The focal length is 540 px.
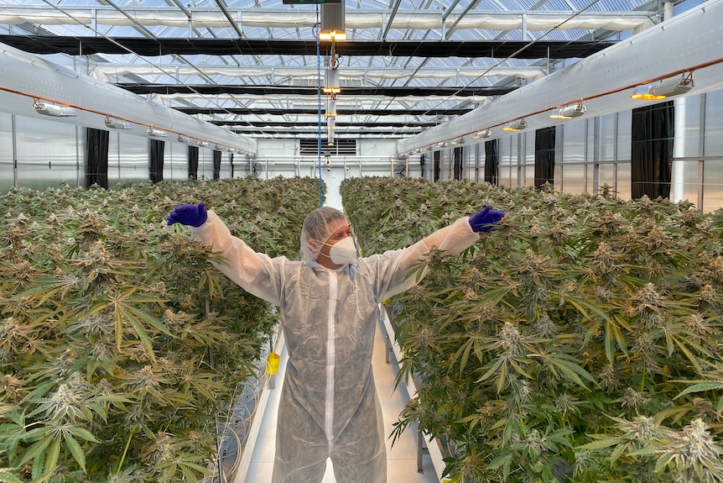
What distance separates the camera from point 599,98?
9.12m

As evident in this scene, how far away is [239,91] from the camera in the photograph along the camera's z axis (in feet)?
47.8

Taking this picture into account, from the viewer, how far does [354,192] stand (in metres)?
11.5

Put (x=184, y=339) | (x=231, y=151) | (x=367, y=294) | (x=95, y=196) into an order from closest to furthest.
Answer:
1. (x=184, y=339)
2. (x=367, y=294)
3. (x=95, y=196)
4. (x=231, y=151)

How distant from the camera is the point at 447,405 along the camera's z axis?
1934 mm

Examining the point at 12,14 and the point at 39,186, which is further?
the point at 39,186

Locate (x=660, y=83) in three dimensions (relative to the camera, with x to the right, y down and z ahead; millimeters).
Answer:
(3200, -1687, 5820)

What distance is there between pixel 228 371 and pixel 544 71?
12414mm

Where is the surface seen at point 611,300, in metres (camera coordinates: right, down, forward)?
(0.75, 0.18, 1.63)

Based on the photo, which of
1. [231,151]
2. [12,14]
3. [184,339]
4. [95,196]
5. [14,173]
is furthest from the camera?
[231,151]

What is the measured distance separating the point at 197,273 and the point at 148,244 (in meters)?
0.36

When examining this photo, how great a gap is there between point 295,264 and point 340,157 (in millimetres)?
32903

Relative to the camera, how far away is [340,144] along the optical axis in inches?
1355

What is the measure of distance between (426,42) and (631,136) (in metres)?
4.51

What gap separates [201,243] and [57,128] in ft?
40.8

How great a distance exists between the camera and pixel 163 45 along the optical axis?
8.80m

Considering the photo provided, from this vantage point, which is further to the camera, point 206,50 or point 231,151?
point 231,151

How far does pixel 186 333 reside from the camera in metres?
1.82

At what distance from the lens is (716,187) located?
7.74 metres

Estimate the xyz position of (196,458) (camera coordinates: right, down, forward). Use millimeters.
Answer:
(-429, 563, 1416)

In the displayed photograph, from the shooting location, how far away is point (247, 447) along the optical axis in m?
3.23

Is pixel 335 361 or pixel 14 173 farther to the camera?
pixel 14 173

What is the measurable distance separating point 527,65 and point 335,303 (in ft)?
44.3
